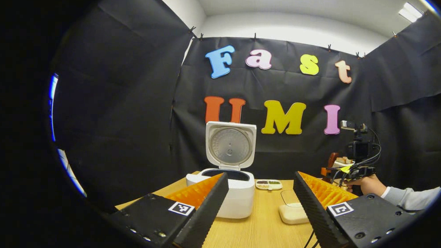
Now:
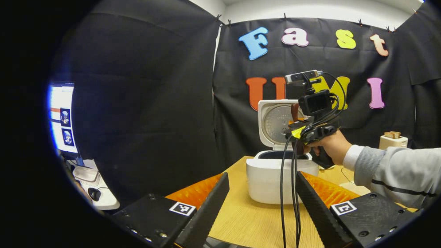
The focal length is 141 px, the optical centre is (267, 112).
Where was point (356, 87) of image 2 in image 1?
[312, 113]
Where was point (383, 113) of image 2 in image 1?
[338, 139]
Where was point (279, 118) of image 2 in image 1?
[225, 140]
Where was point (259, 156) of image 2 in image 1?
[202, 173]
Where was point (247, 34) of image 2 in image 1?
[214, 51]
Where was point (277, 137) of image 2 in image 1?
[223, 157]
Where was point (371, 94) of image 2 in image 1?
[327, 120]
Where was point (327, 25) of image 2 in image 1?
[294, 49]
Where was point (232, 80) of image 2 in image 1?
[192, 96]
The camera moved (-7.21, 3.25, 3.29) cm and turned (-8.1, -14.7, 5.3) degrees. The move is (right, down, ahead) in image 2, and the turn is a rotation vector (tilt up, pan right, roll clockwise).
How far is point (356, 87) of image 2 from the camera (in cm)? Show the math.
Same point in image 1: (312, 113)
Lens distortion: too large to triangulate
Depth by eye ≈ 90.4 cm
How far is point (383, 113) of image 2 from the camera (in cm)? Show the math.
Same point in image 1: (338, 139)
Lens distortion: too large to triangulate
Depth by eye ≈ 85.0 cm
